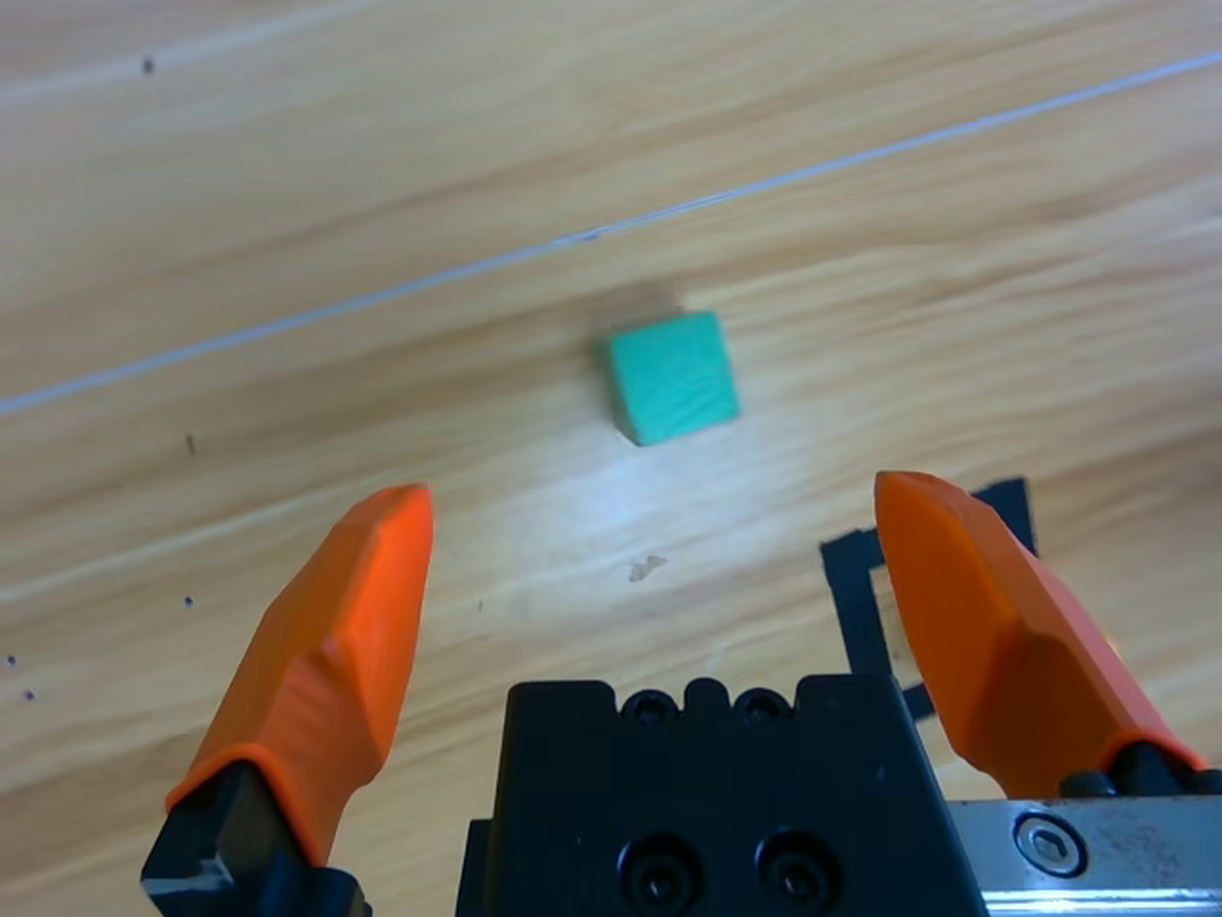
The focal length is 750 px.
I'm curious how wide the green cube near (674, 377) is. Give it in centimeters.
Around 4.6 cm across.
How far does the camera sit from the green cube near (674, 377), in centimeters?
Roughly 27.0 cm.
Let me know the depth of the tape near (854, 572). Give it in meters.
Depth: 0.339 m.
